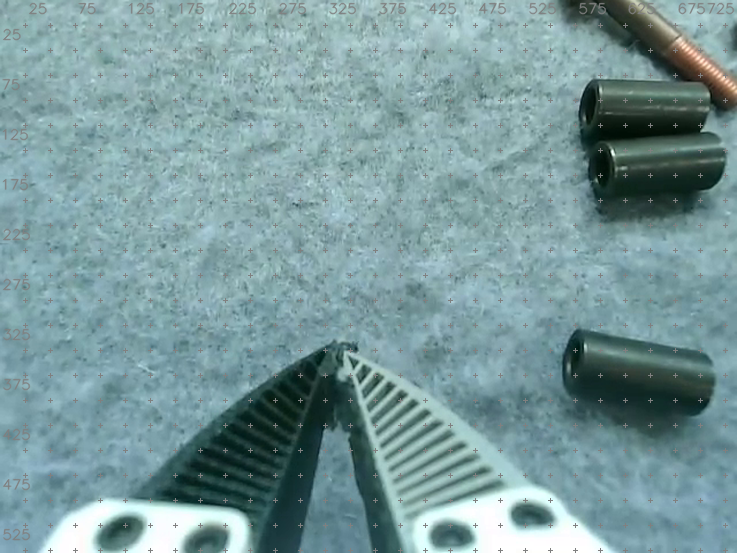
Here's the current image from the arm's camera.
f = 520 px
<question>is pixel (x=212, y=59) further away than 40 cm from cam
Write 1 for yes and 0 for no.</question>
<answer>0</answer>
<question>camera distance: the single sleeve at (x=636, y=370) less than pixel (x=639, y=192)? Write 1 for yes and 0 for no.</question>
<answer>1</answer>
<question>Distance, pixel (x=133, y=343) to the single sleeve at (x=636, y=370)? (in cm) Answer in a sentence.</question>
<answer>Taking depth into account, pixel (x=133, y=343) and the single sleeve at (x=636, y=370) are 14.6 cm apart.</answer>
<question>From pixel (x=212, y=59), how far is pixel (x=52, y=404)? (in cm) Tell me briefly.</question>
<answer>Straight-line distance, pixel (x=212, y=59) to pixel (x=52, y=404): 12.9 cm.</answer>
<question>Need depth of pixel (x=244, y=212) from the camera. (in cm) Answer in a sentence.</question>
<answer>The distance from the camera to pixel (x=244, y=212) is 17.3 cm.</answer>
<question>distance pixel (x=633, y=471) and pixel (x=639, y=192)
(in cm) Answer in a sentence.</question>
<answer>distance from pixel (x=633, y=471) to pixel (x=639, y=192) is roughly 8.2 cm</answer>
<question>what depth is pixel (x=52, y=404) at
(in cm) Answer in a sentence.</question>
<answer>In camera coordinates, pixel (x=52, y=404) has a depth of 15.8 cm.</answer>
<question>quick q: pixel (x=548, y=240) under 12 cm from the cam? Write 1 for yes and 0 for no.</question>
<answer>0</answer>
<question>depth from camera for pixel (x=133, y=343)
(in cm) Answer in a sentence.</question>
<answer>The distance between the lens and pixel (x=133, y=343) is 16.2 cm.</answer>
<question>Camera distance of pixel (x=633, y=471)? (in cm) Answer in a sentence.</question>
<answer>From where the picture was taken, pixel (x=633, y=471) is about 14.4 cm away.</answer>
